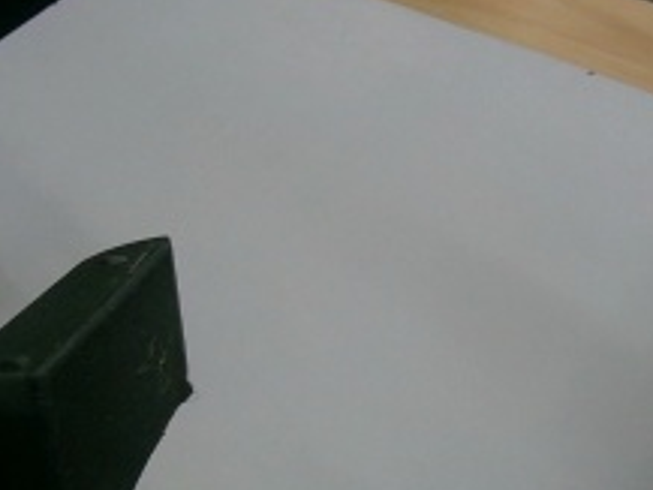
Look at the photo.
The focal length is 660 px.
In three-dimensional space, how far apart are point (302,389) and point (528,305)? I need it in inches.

Best guess: 4.3 in.

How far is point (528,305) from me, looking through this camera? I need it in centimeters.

The camera is 29.0 cm from point (528,305).

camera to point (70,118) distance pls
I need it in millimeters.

Estimated at 461 mm.

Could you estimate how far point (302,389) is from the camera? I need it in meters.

About 0.294 m.

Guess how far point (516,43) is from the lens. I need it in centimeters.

That's 43.2 cm.

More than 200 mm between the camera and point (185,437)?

Yes

